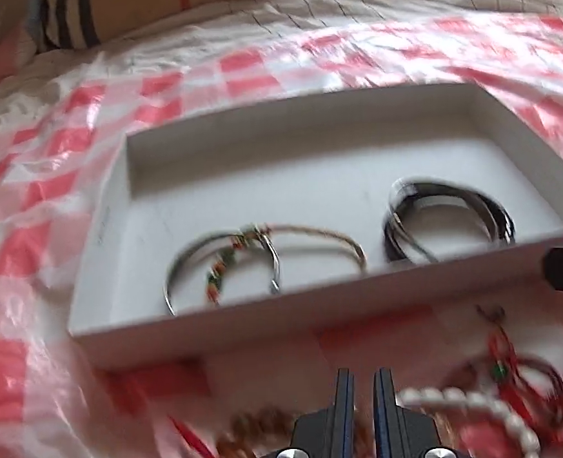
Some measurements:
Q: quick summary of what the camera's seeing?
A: A gripper is over a red-and-white checked plastic cover, with a shallow white tray holding several bracelets and more beaded and corded jewellery lying in front of it.
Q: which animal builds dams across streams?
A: The beaver.
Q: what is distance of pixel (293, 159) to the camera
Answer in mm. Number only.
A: 289
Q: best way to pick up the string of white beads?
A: Grip lightly and lift slowly, without stretching it.
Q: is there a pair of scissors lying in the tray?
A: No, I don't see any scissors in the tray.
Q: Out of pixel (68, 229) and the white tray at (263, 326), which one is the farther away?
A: pixel (68, 229)
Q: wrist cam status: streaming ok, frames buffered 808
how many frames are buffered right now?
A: 808 frames are buffered.
